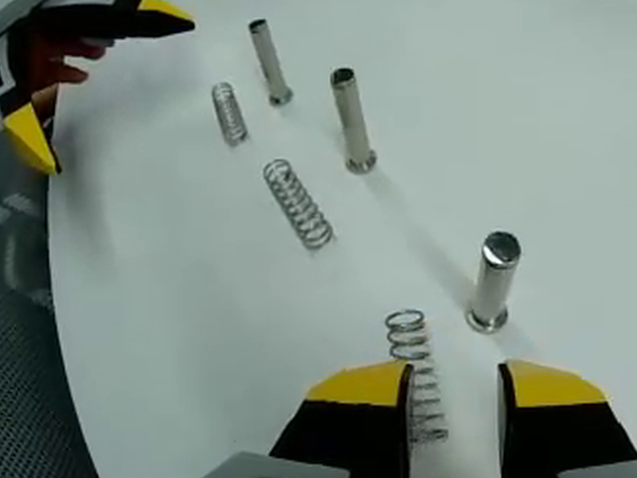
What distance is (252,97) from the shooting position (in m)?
0.28

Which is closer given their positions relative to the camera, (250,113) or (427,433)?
(427,433)

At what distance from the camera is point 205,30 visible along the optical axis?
0.36 metres

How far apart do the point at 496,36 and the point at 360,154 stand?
15.7 cm

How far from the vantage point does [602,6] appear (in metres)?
0.26

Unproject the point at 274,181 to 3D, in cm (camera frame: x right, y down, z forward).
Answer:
(-2.5, -3.0, 22.8)

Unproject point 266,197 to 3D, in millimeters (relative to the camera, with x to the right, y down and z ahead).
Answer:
(-28, -21, 224)

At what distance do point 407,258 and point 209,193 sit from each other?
12.1 centimetres

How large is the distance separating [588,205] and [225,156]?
0.682 feet

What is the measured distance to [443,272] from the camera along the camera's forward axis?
17.6 cm

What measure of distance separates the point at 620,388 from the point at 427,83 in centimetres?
20.7

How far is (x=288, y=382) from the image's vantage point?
6.62 inches

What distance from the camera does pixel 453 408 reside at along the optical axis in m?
0.14

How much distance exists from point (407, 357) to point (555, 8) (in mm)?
306

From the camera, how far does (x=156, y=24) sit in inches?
10.28

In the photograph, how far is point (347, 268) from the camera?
0.623 ft

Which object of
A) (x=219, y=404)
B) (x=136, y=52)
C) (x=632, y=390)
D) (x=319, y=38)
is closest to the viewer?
(x=632, y=390)

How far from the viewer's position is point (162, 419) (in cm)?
17.2

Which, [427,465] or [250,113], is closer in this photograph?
[427,465]

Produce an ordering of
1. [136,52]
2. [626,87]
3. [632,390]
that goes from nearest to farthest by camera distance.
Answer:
[632,390]
[626,87]
[136,52]

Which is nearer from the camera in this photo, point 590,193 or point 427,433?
point 427,433

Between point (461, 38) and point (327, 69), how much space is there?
10.1cm

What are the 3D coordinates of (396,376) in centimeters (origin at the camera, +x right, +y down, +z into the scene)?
(1.8, 3.5, 9.9)
